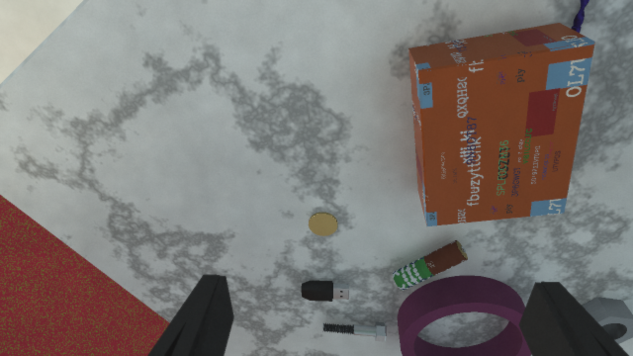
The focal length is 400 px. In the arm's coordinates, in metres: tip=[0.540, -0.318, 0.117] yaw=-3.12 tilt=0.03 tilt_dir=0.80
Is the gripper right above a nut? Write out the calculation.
Nut: at (612, 314)
Going straight down, the gripper lands at: (361, 96)
Offset right in the image ~ 0.177 m
Offset up in the image ~ -0.152 m
Image right, in the arm's axes = (cos(yaw), sin(yaw)) = (cos(-3.12), sin(-3.12)) = (-1.000, -0.022)
Image up, in the arm's axes = (-sin(yaw), cos(yaw)) = (0.022, -1.000)
Move = offset right * image right + offset up * image up = 0.177 * (-1.000, -0.022) + (-0.152) * (0.022, -1.000) = (-0.180, 0.148) m
Target = tip + move = (0.540, -0.318) + (-0.180, 0.148) = (0.360, -0.170) m
Length of the move = sqrt((-0.180)**2 + 0.148**2) = 0.233 m
Lined up (within 0.02 m)? 0.233 >= 0.02, so no
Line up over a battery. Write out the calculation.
Battery: at (429, 265)
Going straight down, the gripper lands at: (361, 96)
Offset right in the image ~ 0.049 m
Offset up in the image ~ -0.113 m
Image right, in the arm's axes = (cos(yaw), sin(yaw)) = (cos(-3.12), sin(-3.12)) = (-1.000, -0.022)
Image up, in the arm's axes = (-sin(yaw), cos(yaw)) = (0.022, -1.000)
Move = offset right * image right + offset up * image up = 0.049 * (-1.000, -0.022) + (-0.113) * (0.022, -1.000) = (-0.051, 0.112) m
Target = tip + move = (0.540, -0.318) + (-0.051, 0.112) = (0.489, -0.206) m
Length of the move = sqrt((-0.051)**2 + 0.112**2) = 0.123 m
Lined up before moving (within 0.02 m)? 0.123 >= 0.02, so no
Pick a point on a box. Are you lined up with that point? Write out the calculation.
Box: at (497, 123)
Going straight down, the gripper lands at: (361, 96)
Offset right in the image ~ 0.060 m
Offset up in the image ~ 0.002 m
Image right, in the arm's axes = (cos(yaw), sin(yaw)) = (cos(-3.12), sin(-3.12)) = (-1.000, -0.022)
Image up, in the arm's axes = (-sin(yaw), cos(yaw)) = (0.022, -1.000)
Move = offset right * image right + offset up * image up = 0.060 * (-1.000, -0.022) + 0.002 * (0.022, -1.000) = (-0.060, -0.003) m
Target = tip + move = (0.540, -0.318) + (-0.060, -0.003) = (0.480, -0.321) m
Length of the move = sqrt((-0.060)**2 + (-0.003)**2) = 0.060 m
Lined up (within 0.02 m)? 0.060 >= 0.02, so no
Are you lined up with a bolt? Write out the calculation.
Bolt: at (359, 329)
Going straight down, the gripper lands at: (361, 96)
Offset right in the image ~ 0.005 m
Offset up in the image ~ -0.190 m
Image right, in the arm's axes = (cos(yaw), sin(yaw)) = (cos(-3.12), sin(-3.12)) = (-1.000, -0.022)
Image up, in the arm's axes = (-sin(yaw), cos(yaw)) = (0.022, -1.000)
Move = offset right * image right + offset up * image up = 0.005 * (-1.000, -0.022) + (-0.190) * (0.022, -1.000) = (-0.009, 0.190) m
Target = tip + move = (0.540, -0.318) + (-0.009, 0.190) = (0.531, -0.128) m
Length of the move = sqrt((-0.009)**2 + 0.190**2) = 0.190 m
Lined up (within 0.02 m)? 0.190 >= 0.02, so no
